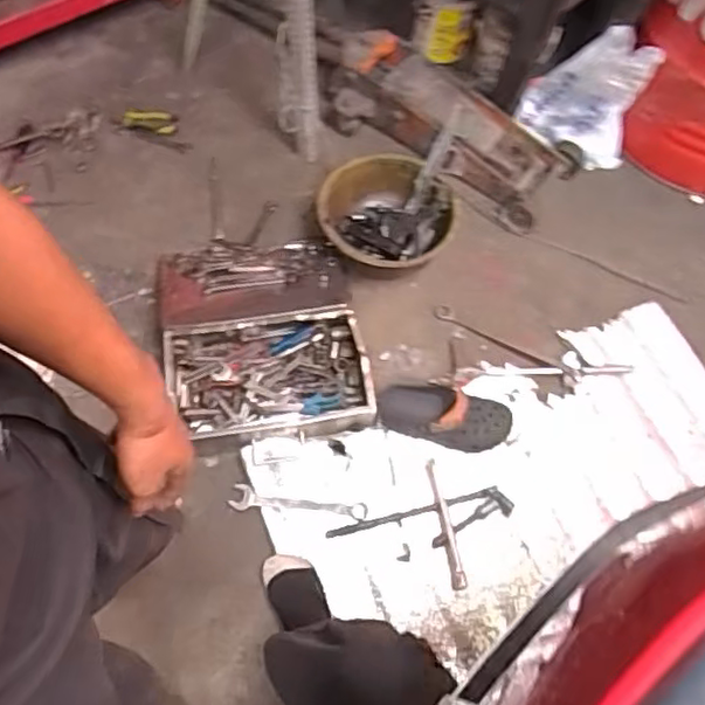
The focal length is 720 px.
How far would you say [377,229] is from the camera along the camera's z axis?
5.583 feet

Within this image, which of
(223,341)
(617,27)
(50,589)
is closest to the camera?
(50,589)

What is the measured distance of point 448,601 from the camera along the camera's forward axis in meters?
1.367

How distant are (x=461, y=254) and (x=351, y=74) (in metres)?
0.564

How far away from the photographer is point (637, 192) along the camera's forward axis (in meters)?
1.847

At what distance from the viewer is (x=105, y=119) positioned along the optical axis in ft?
5.913

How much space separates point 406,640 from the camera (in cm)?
93.1

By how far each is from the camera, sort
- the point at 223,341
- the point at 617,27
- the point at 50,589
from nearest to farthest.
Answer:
1. the point at 50,589
2. the point at 223,341
3. the point at 617,27

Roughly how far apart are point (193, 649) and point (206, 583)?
0.361ft

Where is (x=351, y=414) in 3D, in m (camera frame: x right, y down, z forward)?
(-0.004, 0.120, 1.426)

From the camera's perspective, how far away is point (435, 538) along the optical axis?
55.77 inches

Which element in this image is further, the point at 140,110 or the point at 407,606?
the point at 140,110

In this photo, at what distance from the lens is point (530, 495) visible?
1.462 meters

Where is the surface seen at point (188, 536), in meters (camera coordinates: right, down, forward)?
(-0.315, 0.349, 1.380)

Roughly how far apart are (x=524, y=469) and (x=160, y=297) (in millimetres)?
853

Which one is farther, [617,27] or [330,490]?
[617,27]

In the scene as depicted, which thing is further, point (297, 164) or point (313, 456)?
point (297, 164)

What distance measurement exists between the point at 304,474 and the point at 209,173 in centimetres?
81.0

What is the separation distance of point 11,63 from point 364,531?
1.582 metres

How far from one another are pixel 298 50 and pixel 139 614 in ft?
4.078

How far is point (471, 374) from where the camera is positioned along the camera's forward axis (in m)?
1.530

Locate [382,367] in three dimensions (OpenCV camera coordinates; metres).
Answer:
(0.065, 0.031, 1.596)

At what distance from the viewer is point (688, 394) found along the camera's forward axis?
1599 millimetres
